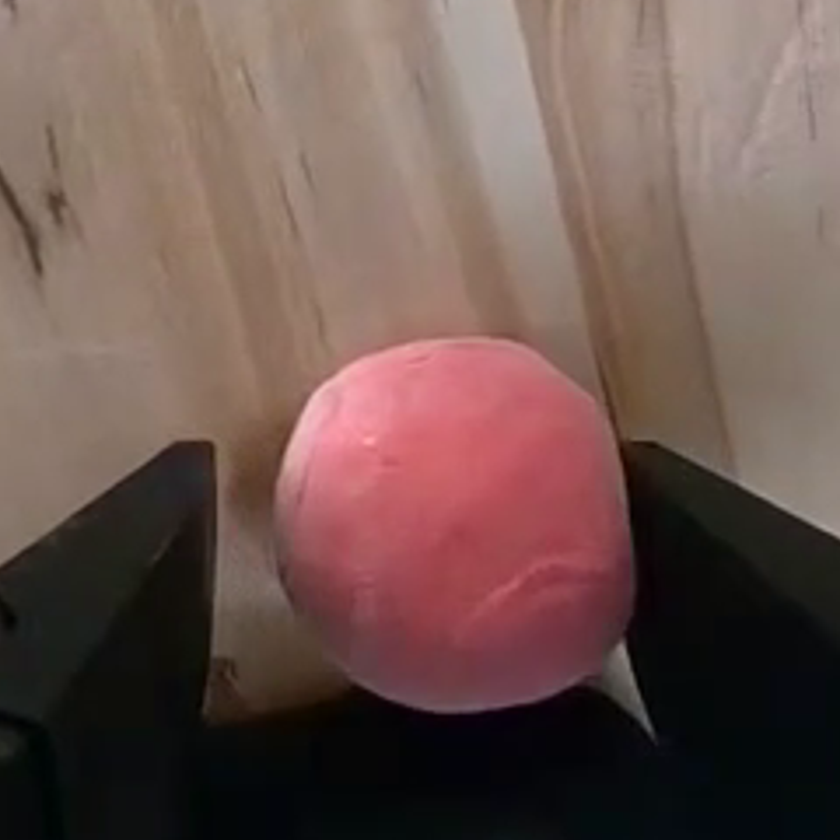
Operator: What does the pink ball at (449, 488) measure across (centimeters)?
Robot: About 3.1 cm across.
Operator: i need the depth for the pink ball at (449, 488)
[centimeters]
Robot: Estimated at 9.5 cm.
